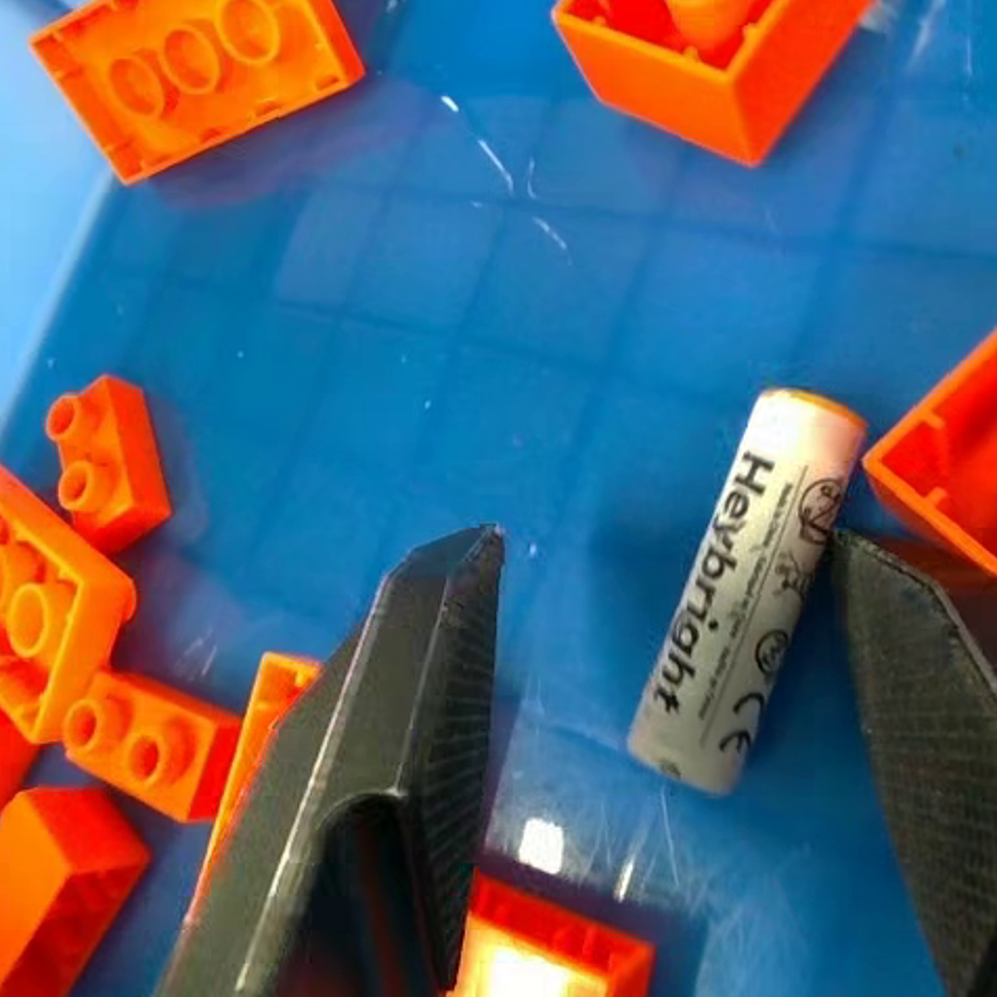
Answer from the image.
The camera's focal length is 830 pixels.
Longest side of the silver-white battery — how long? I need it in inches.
It's 1.9 inches long.
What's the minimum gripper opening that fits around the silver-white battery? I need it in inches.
Approximately 0.5 inches.
